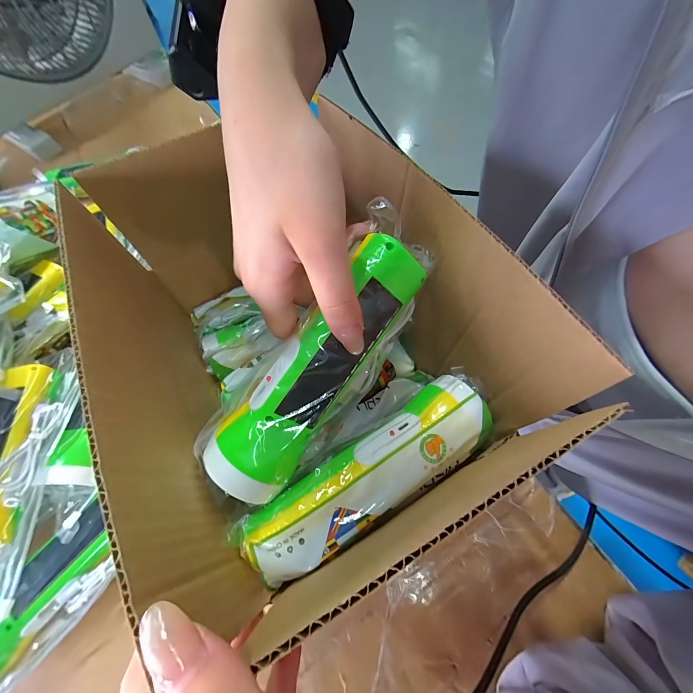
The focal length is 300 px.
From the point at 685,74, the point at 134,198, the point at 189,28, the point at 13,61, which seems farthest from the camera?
the point at 13,61

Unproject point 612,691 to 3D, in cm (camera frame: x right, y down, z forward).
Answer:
(14.9, 19.4, 17.1)

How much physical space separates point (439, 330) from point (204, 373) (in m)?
0.21

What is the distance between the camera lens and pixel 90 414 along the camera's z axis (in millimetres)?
118

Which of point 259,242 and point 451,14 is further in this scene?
point 451,14

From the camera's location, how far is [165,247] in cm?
25.5

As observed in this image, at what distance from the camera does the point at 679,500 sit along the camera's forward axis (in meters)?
0.19

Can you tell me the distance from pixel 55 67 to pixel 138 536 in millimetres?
803

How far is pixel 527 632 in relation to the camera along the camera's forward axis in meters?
0.23

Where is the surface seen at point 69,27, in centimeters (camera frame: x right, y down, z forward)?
(-45.8, -52.6, 50.2)

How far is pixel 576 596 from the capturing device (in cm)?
24.6

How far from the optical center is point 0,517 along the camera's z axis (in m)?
0.23

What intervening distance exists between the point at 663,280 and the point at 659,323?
2.9cm

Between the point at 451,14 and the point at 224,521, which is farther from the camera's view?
the point at 451,14

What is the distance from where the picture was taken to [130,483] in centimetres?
11.9

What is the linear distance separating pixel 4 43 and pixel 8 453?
0.64 metres

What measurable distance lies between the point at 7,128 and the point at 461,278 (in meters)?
0.79

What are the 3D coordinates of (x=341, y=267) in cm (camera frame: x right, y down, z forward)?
(-0.2, -3.6, 14.0)

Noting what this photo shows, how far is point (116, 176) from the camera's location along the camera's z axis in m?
0.20

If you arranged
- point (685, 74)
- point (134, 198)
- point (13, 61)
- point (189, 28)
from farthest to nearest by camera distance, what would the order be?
point (13, 61), point (134, 198), point (189, 28), point (685, 74)

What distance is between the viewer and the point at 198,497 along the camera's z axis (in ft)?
0.52

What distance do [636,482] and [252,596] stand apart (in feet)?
0.81

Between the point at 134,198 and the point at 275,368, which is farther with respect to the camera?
the point at 134,198
